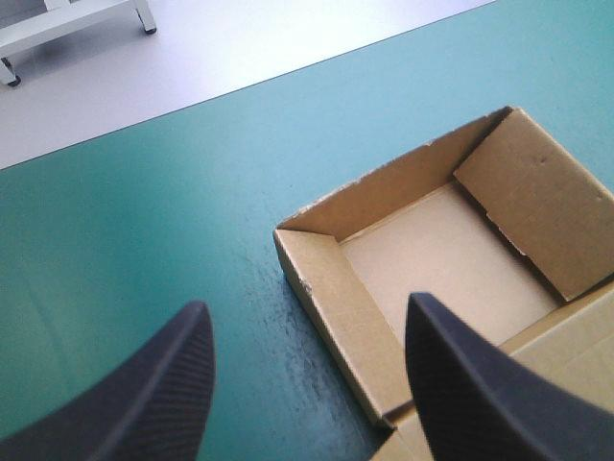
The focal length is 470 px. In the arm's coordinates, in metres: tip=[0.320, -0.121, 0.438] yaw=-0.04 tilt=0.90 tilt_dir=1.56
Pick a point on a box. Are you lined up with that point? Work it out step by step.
Box: pixel (432, 250)
Where the gripper would land if lowered straight down: (325, 447)
Error right in the image ≈ 0.127 m
Error up in the image ≈ 0.191 m
Image right, in the arm's axes = (cos(yaw), sin(yaw)) = (cos(-0.04), sin(-0.04)) = (0.999, -0.040)
Image up, in the arm's axes = (-sin(yaw), cos(yaw)) = (0.040, 0.999)
Move = error right × image right + error up × image up = 0.127 × (0.999, -0.040) + 0.191 × (0.040, 0.999) = (0.135, 0.186) m
New position = tip + move = (0.320, -0.121) + (0.135, 0.186) = (0.455, 0.065) m
Length of the move = √(0.135² + 0.186²) = 0.230 m
Lined up (within 0.02 m)? 0.230 ≥ 0.02, so no
